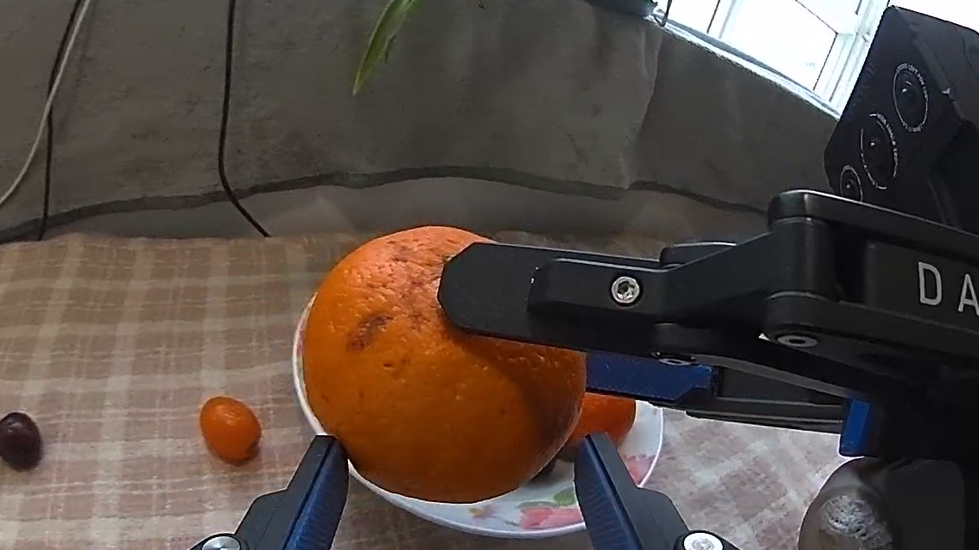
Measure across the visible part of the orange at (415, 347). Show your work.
Physical size: about 6.6 cm
Edges: (342, 260), (526, 480)
Size in pixels = sqrt((526 - 342)^2 + (480 - 260)^2) = 287 px
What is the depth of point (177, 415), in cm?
21.1
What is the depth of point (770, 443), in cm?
28.8
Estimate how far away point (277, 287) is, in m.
0.298
